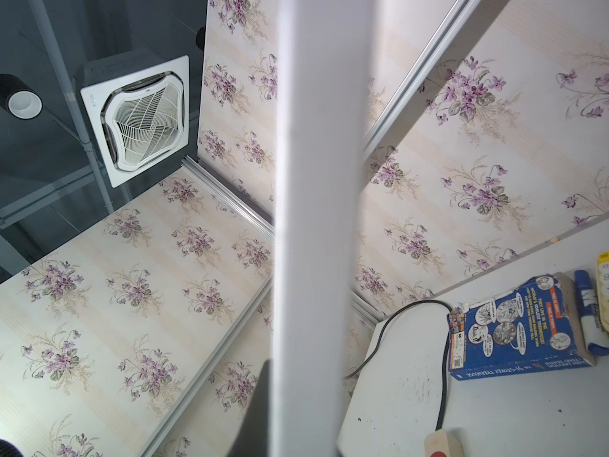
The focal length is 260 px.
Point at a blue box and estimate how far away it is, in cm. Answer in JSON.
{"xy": [518, 332], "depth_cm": 39.7}
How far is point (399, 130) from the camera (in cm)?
60.6
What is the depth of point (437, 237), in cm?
67.4
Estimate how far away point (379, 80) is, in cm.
57.0
